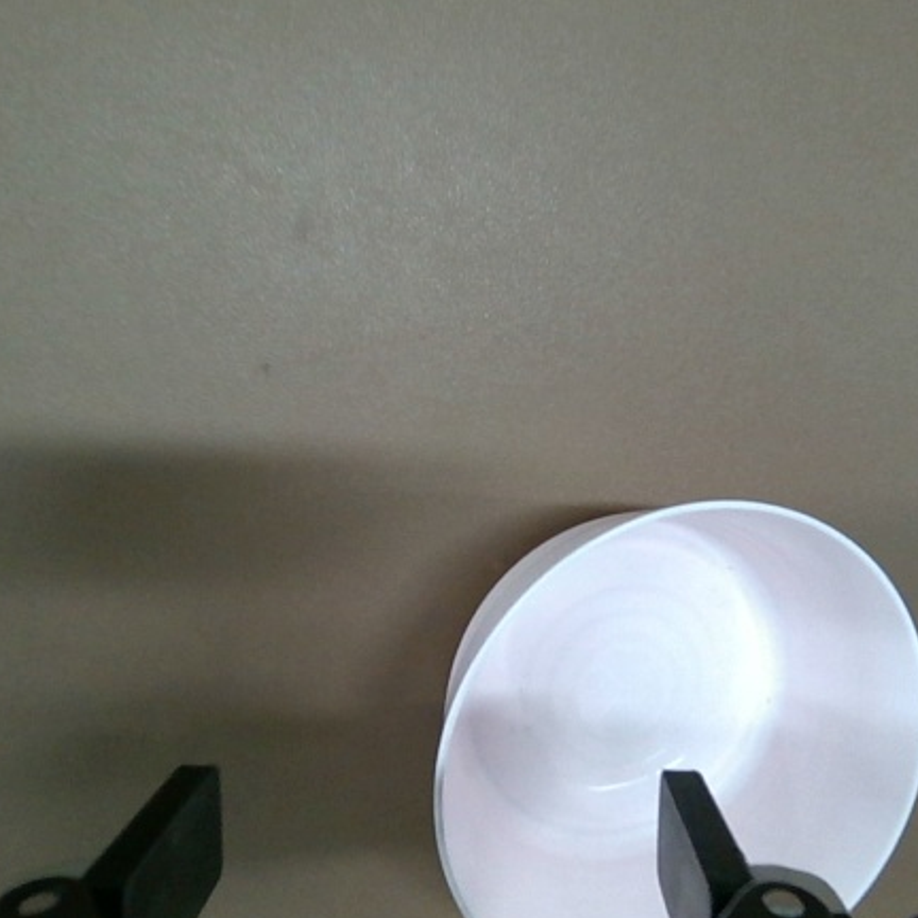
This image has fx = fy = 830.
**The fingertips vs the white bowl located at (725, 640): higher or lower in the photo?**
Lower.

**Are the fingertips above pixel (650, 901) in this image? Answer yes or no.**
Yes.

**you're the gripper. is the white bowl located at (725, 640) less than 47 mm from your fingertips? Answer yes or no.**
No.

